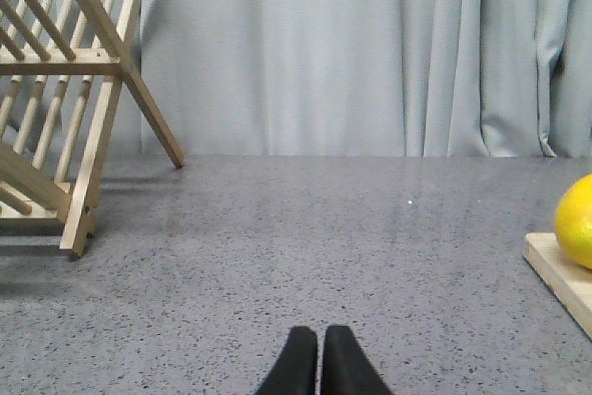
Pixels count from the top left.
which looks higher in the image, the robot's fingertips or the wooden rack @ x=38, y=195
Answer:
the wooden rack @ x=38, y=195
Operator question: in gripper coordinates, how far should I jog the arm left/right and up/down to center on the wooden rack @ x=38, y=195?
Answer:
left 0.198 m / down 0.037 m
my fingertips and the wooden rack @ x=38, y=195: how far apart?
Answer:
0.317 m
